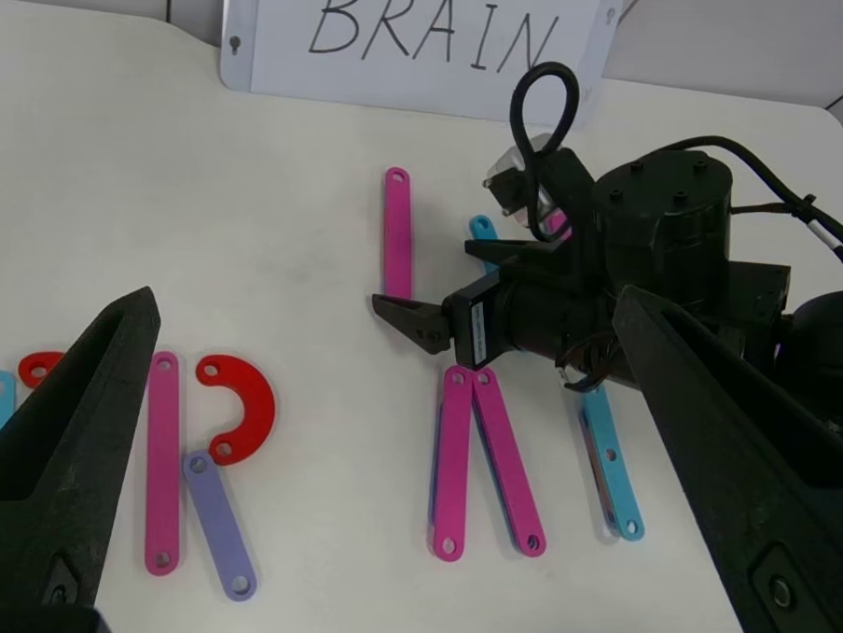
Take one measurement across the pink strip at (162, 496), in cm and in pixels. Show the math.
Physical size: about 12.8 cm
Endpoints: (161, 575), (165, 352)
Size in the image = sqrt((165 - 161)^2 + (575 - 352)^2) = 223 px
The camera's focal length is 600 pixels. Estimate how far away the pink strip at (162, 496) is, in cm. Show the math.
Depth = focal length * physical size / size in the image = 600 * 12.8 / 223 = 34.4 cm
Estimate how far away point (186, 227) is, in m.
0.415
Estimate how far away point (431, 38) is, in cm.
49.6
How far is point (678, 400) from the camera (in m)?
0.099
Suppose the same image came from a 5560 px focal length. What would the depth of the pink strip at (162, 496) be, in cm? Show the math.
Depth = focal length * physical size / size in the image = 5560 * 12.8 / 223 = 319.1 cm
